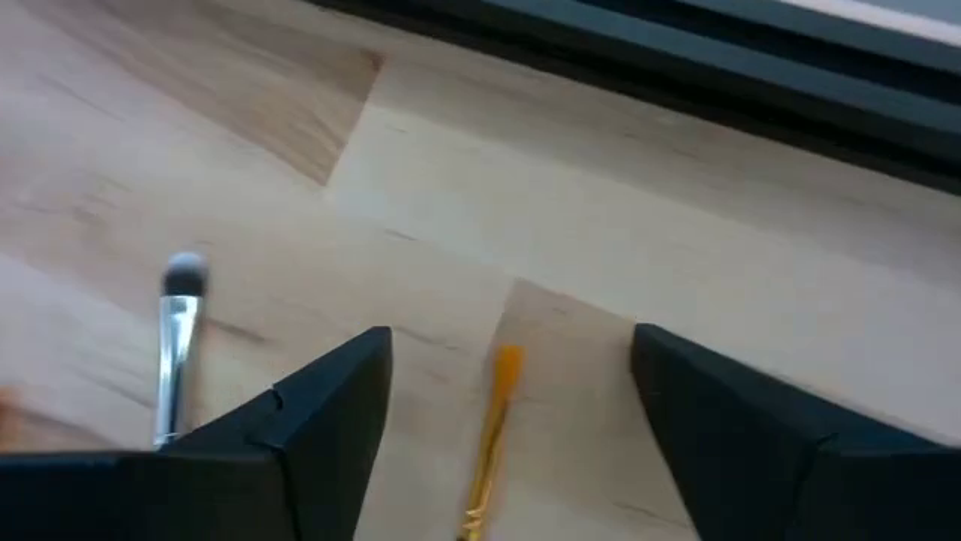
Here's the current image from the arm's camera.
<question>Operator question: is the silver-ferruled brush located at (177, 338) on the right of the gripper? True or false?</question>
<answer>False</answer>
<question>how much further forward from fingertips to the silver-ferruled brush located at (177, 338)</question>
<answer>1.1 centimeters</answer>
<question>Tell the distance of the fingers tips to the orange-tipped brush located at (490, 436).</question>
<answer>2.2 centimeters</answer>
